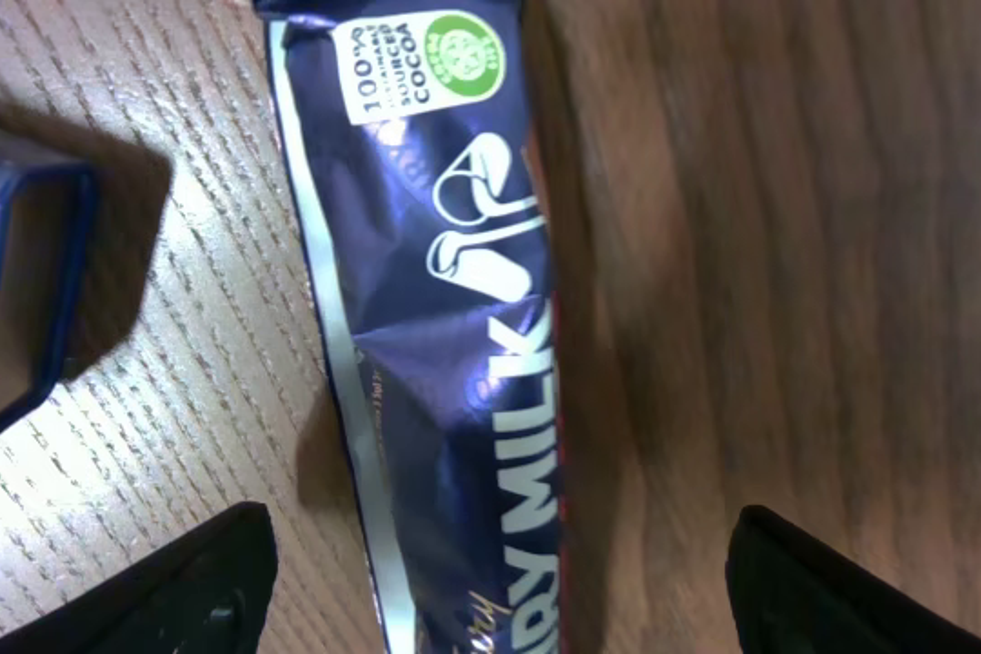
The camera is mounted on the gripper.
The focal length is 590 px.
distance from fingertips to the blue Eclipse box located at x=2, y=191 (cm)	8.0
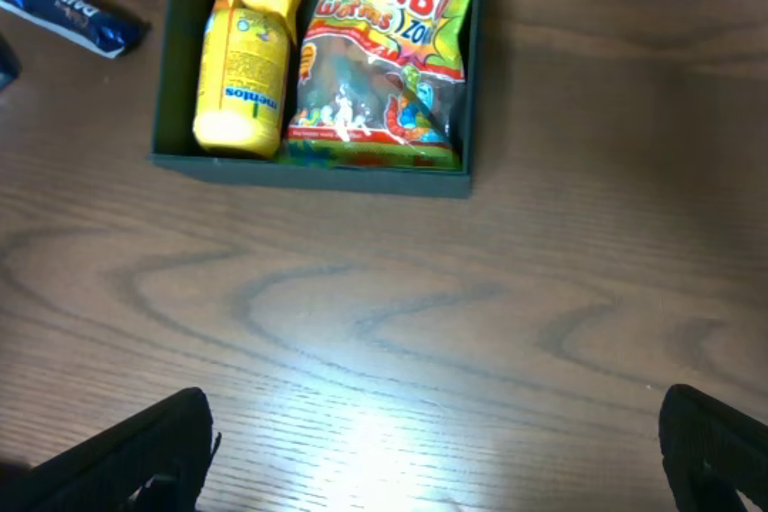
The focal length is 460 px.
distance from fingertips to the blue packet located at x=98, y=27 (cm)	40.7
